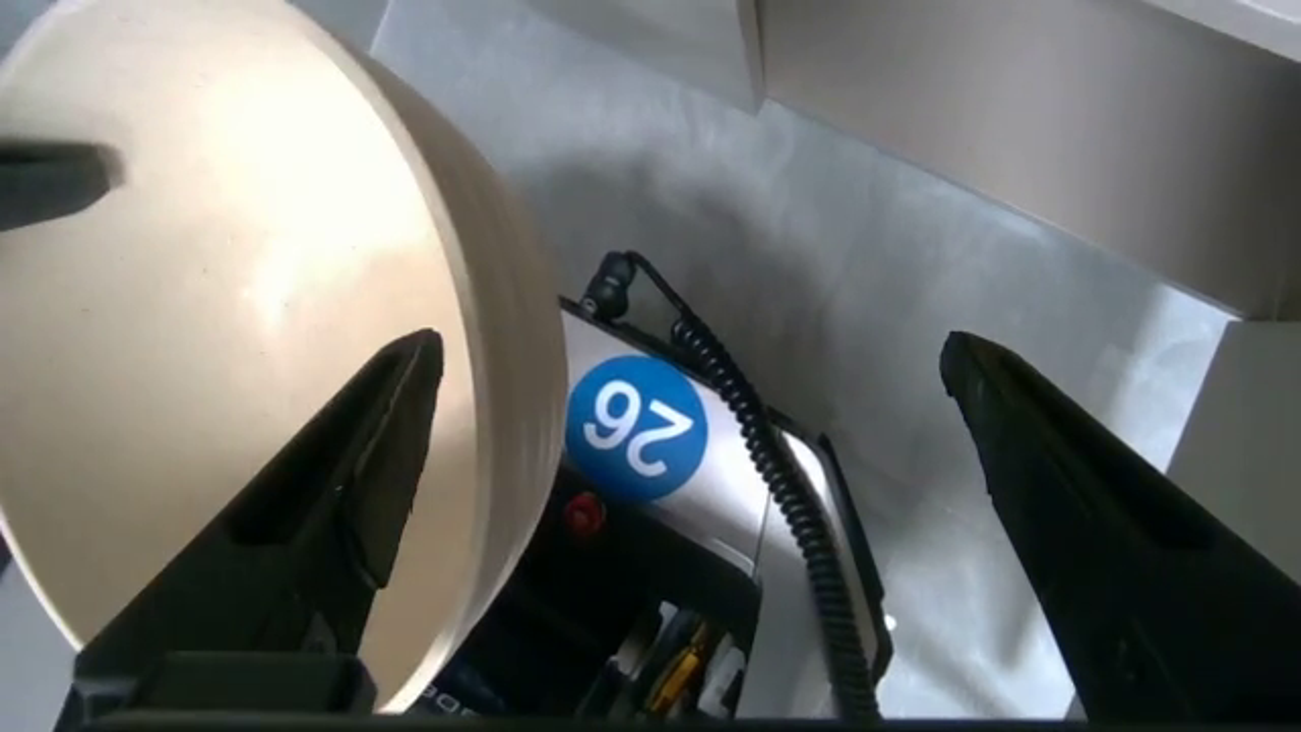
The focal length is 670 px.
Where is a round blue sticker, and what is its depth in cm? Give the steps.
Location: (635, 428)
Opposite edges: (584, 376), (686, 478)
Size in pixels = √((686 − 584)² + (478 − 376)²) = 144 px
Physical size ≈ 9.7 cm
Depth = focal length × physical size ÷ size in pixels = 670 × 9.7 ÷ 144 = 45.1 cm
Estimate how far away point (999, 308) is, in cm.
62.4
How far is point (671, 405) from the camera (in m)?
0.44
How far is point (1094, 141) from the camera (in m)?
0.46
